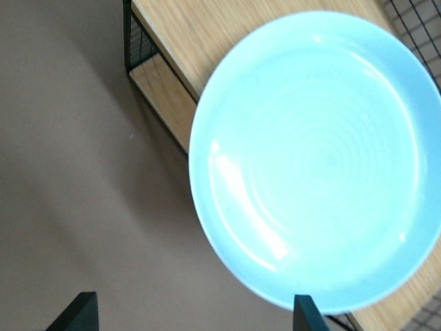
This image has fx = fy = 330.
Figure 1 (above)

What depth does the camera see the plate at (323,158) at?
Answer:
0.221 m
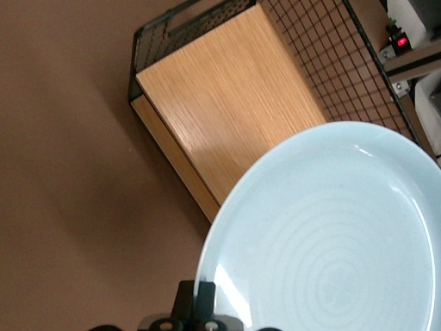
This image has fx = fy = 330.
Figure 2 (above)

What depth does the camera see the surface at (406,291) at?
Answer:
0.206 m
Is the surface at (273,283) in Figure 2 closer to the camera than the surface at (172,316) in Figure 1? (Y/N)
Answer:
Y
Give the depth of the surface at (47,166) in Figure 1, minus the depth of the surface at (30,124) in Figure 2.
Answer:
-0.100 m
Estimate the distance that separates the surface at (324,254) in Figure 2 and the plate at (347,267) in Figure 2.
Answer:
0.018 m
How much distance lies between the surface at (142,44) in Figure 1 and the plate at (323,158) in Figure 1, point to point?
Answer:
0.194 m
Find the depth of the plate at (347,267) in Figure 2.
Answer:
0.194 m
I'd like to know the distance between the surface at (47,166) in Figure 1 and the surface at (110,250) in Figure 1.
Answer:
0.104 m
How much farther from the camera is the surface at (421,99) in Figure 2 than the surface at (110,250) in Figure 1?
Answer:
0.261 m
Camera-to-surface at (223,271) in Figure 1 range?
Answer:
0.367 m
